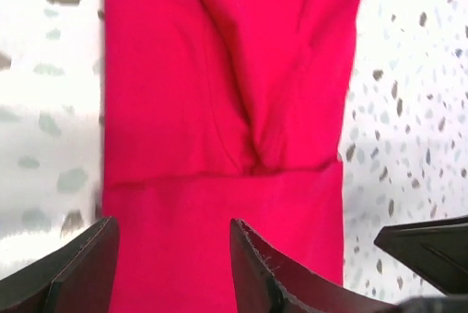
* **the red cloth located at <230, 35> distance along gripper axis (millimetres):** 151
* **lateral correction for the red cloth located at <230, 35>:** right
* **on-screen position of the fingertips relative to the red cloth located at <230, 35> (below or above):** below
